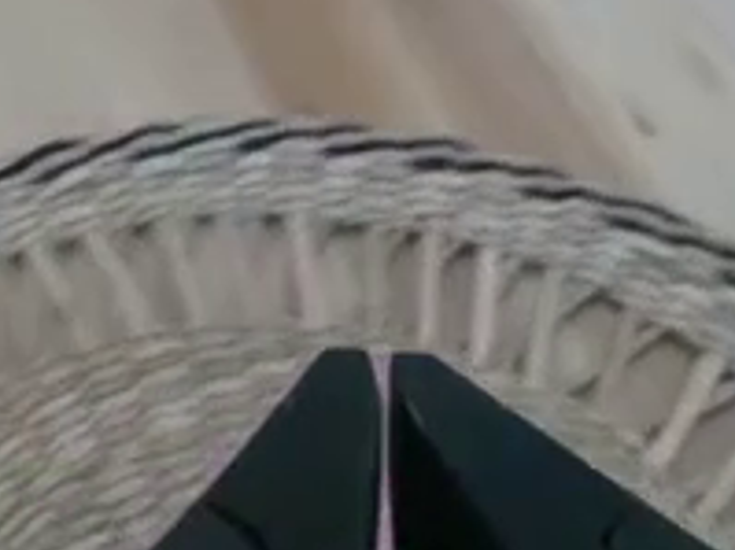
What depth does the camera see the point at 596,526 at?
approx. 0.07 metres
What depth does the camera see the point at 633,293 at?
approx. 0.30 metres
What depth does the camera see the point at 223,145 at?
approx. 0.33 metres
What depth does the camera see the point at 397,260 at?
approx. 0.31 metres
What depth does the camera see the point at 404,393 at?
approx. 0.10 metres
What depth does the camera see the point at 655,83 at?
approx. 0.34 metres
